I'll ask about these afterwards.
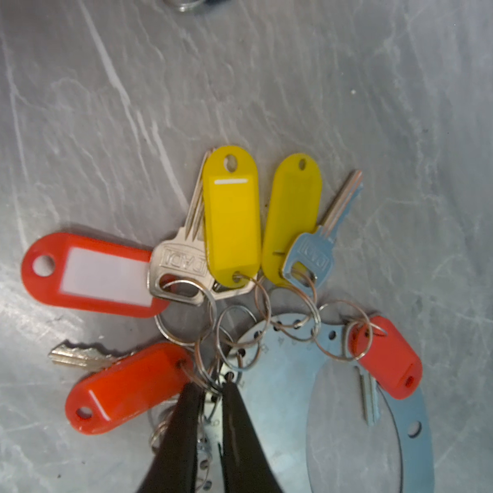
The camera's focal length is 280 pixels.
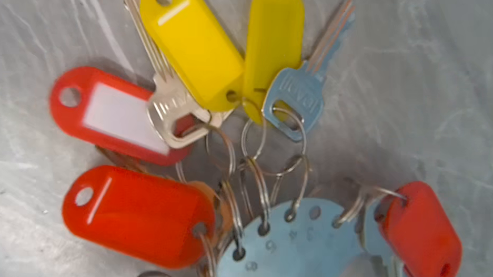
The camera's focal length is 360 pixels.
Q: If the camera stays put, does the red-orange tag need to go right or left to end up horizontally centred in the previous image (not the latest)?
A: right
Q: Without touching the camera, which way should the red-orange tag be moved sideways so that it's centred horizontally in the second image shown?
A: right
